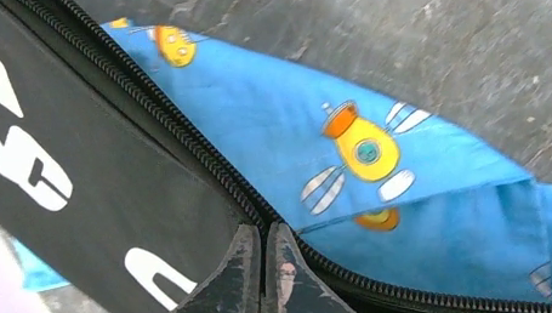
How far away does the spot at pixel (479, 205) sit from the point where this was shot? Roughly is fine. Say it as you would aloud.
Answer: Twenty-one centimetres
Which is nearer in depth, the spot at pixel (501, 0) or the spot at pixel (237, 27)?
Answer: The spot at pixel (501, 0)
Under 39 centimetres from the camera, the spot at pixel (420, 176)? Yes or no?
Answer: Yes
